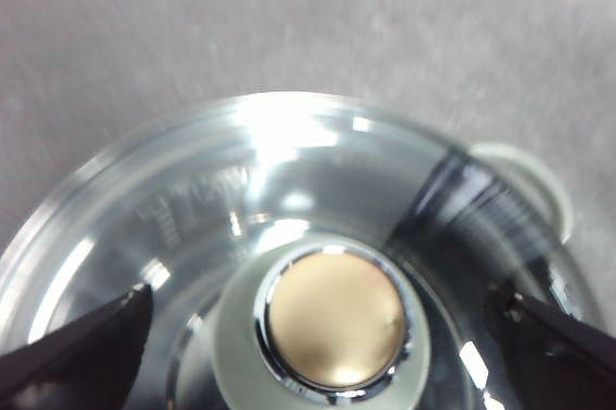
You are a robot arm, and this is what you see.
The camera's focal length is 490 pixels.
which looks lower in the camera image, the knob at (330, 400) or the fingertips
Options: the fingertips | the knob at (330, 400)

the knob at (330, 400)

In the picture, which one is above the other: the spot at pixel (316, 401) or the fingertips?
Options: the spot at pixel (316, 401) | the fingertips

the fingertips

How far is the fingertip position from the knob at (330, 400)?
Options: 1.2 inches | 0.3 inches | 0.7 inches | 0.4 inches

1.2 inches

